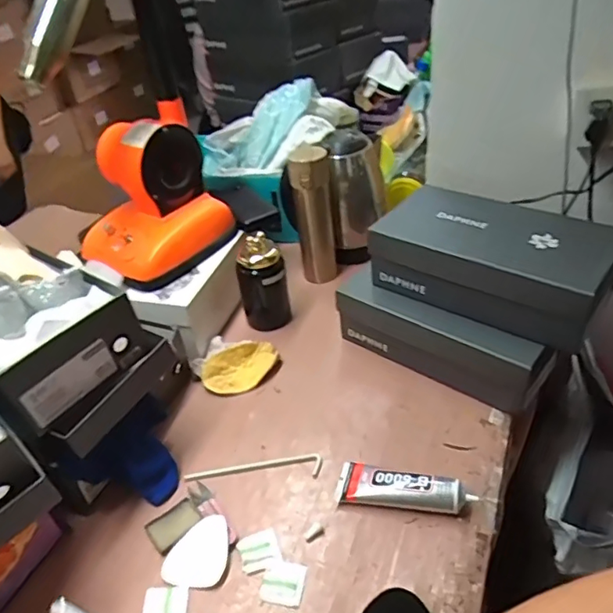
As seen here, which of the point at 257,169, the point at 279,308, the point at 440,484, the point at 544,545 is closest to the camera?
the point at 440,484

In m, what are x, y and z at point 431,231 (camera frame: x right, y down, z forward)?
(0.167, -0.100, 0.737)

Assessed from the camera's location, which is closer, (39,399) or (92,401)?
(39,399)

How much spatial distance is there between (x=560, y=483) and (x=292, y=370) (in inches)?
15.62

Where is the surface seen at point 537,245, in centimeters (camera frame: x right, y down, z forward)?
(29.3, -7.7, 69.9)

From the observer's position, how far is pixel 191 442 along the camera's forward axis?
0.738 m

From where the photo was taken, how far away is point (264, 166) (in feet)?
3.452

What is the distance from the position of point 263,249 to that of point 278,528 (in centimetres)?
40.3

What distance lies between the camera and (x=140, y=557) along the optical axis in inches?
24.55

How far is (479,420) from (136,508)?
449 mm

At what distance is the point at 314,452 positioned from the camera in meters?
0.718

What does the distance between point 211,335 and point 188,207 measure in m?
0.208

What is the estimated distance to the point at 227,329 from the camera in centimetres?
93.6

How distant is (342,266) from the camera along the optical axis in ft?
3.331

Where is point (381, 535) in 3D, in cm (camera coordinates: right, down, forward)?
(8.4, 25.7, 61.8)

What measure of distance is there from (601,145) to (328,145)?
41.6cm

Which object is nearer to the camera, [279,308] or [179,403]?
[179,403]

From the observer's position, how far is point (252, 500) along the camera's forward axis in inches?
26.14

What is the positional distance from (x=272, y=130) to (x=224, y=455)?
0.622 meters

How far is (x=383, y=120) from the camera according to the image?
1.317m

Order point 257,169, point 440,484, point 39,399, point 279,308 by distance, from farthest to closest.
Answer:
1. point 257,169
2. point 279,308
3. point 440,484
4. point 39,399

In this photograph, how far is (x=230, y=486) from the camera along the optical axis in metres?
0.682

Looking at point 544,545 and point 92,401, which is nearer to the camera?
point 92,401
